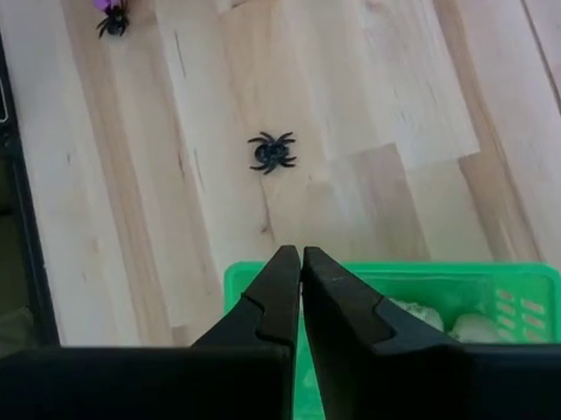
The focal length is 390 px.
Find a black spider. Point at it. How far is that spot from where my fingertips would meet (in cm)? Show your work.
Where the fingertips would meet: at (305, 268), depth ≈ 10.9 cm
Black spider: at (273, 152), depth ≈ 25.3 cm
Ahead = object depth − fingertip depth = 25.3 − 10.9 = 14.4 cm
Right of the fingertips ≈ -0.6 cm
Down from the fingertips ≈ -5.1 cm
Distance = √(ahead² + right² + down²) = √(14.4² + (-0.6)² + (-5.1)²) = 15.3 cm
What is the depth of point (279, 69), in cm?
25.6
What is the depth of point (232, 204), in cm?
26.2
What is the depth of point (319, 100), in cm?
24.8
